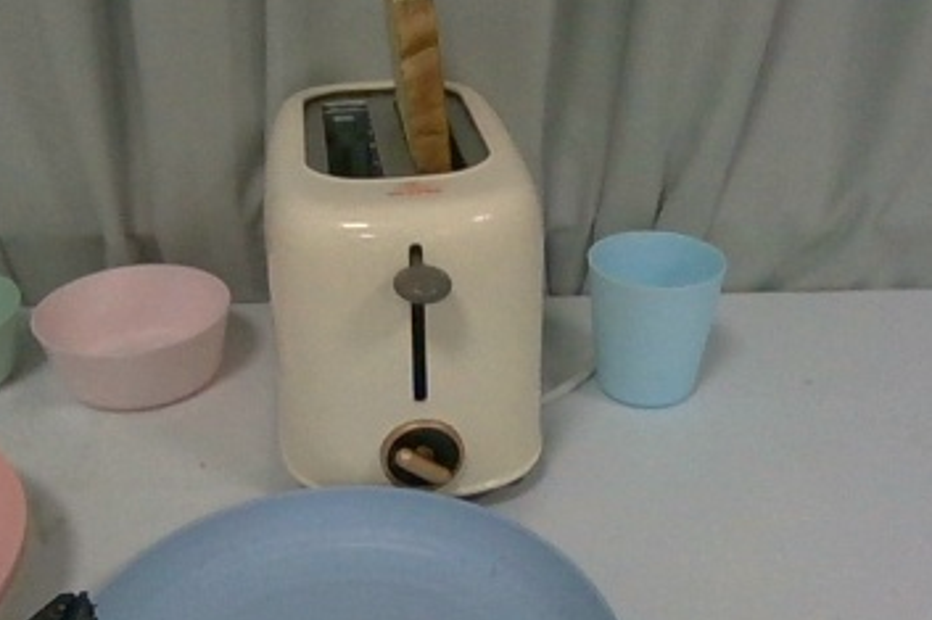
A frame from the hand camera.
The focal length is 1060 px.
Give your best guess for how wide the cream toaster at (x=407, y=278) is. 12 centimeters.
